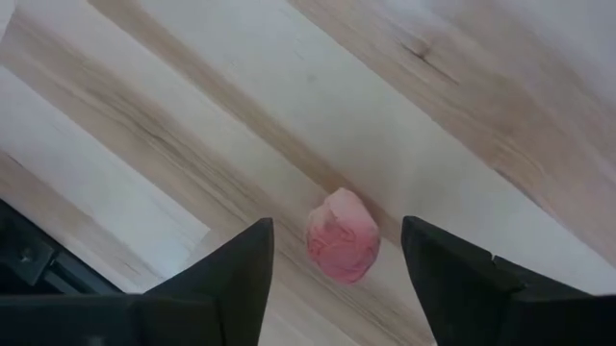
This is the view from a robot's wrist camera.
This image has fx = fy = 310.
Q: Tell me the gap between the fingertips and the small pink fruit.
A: 0.005 m
